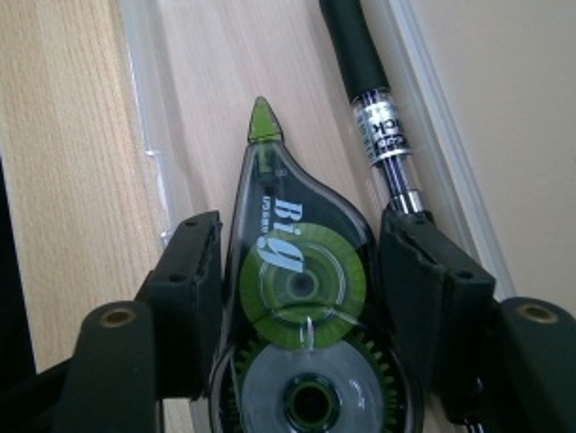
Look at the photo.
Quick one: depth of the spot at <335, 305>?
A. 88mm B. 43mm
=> A
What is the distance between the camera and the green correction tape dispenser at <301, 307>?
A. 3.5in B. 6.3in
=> A
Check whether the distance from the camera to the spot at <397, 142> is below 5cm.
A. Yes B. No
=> B
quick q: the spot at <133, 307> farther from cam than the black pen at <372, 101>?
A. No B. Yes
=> A
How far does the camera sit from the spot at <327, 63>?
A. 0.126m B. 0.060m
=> A
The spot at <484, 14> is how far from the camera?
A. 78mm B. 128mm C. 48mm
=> B
